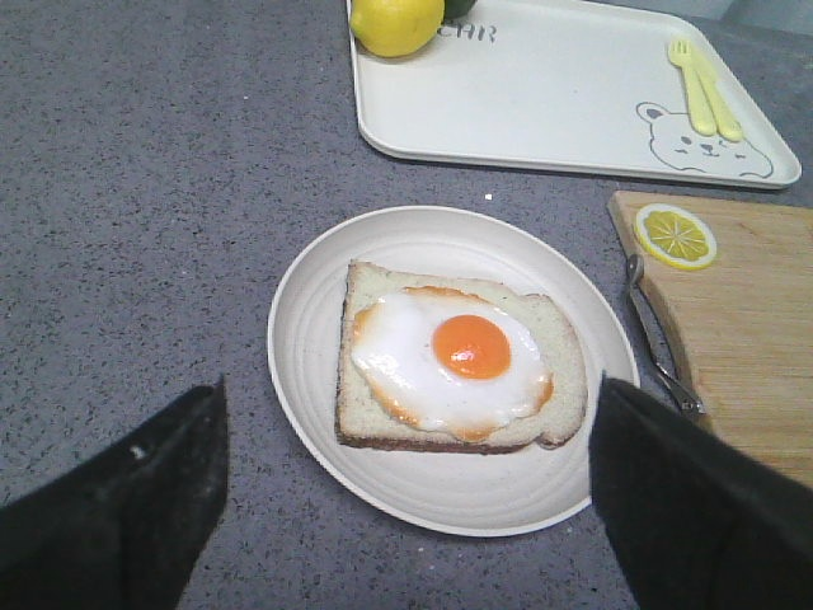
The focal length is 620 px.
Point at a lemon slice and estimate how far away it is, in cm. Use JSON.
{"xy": [670, 231], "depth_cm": 42.8}
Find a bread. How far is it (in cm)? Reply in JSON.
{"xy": [365, 425], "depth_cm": 29.5}
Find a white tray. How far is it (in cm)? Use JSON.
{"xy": [563, 85], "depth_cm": 55.2}
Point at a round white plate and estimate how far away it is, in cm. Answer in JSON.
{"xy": [521, 492], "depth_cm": 30.2}
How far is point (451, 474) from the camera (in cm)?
30.3
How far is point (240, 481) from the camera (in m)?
0.283
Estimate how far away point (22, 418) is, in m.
0.282
